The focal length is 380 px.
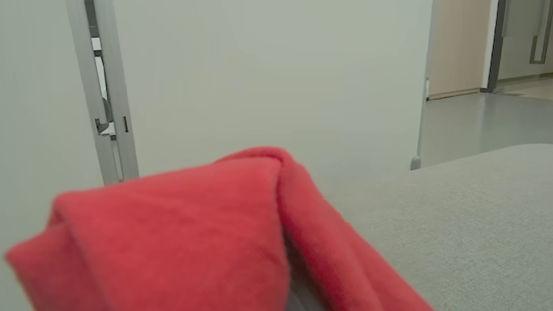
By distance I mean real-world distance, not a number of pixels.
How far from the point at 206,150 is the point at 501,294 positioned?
0.683 m

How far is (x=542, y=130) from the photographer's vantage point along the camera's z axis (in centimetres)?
251.0

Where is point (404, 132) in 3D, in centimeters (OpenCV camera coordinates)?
(41.4, -7.3, 128.4)

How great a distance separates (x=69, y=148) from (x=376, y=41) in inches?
34.06

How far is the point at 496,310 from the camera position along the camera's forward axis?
37.9 cm

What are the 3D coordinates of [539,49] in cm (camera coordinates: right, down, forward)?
(265.9, -107.2, 407.3)

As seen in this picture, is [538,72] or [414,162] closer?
[414,162]

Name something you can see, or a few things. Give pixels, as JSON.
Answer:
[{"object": "garment", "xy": [213, 303]}]

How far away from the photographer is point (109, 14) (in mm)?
751

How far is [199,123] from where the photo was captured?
902mm

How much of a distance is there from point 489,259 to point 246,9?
714 millimetres

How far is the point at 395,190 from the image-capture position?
660mm

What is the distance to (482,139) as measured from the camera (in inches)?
94.09

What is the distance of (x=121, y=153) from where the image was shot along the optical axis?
2.699ft

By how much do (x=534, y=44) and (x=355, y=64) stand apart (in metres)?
3.834

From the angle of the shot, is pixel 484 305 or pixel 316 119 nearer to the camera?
pixel 484 305

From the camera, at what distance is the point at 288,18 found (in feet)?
3.150

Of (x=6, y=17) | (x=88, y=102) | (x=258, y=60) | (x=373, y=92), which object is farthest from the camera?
(x=373, y=92)
